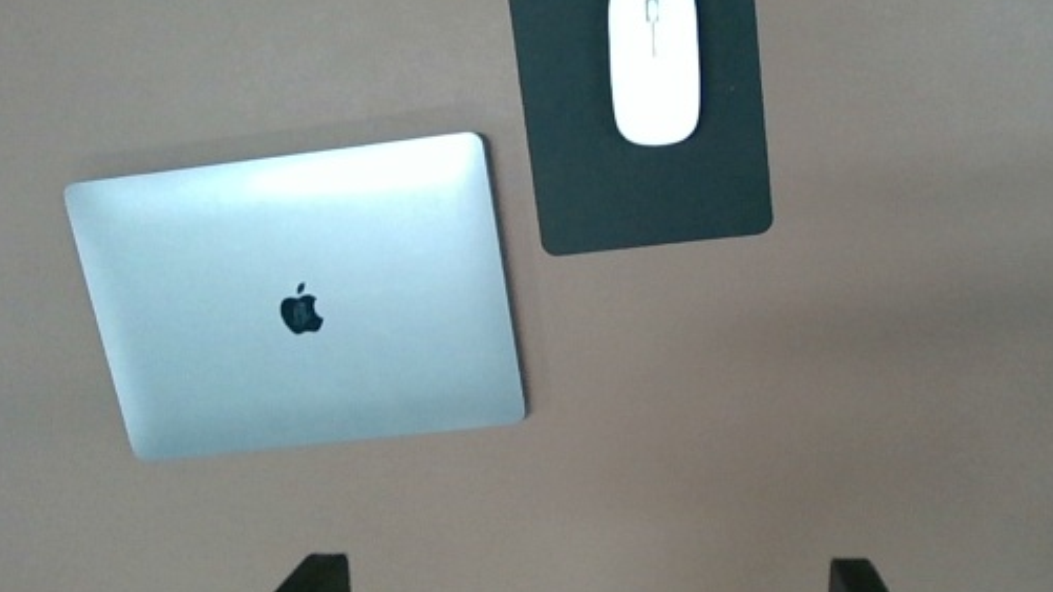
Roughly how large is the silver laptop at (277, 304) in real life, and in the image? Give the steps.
True size ≈ 30.7 cm
Edge pixels: (99, 327), (504, 275)
Size in the image = √((504 − 99)² + (327 − 275)²) = 408 px
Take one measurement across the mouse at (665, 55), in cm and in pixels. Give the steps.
True size ≈ 5.7 cm
Edge pixels: (611, 58), (697, 54)
Size in the image = √((697 − 611)² + (58 − 54)²) = 86 px
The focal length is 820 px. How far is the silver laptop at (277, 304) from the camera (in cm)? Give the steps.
Depth = focal length × true size / size in the image = 820 × 30.7 / 408 = 61.7 cm
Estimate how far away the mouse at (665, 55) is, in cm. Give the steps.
Depth = focal length × true size / size in the image = 820 × 5.7 / 86 = 54.3 cm
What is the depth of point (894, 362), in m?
0.594
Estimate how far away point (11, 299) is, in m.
0.598
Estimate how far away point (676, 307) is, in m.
0.590
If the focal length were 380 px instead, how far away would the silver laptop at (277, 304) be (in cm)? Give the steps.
Depth = focal length × true size / size in the image = 380 × 30.7 / 408 = 28.6 cm
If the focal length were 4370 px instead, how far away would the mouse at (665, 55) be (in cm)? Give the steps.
Depth = focal length × true size / size in the image = 4370 × 5.7 / 86 = 289.6 cm
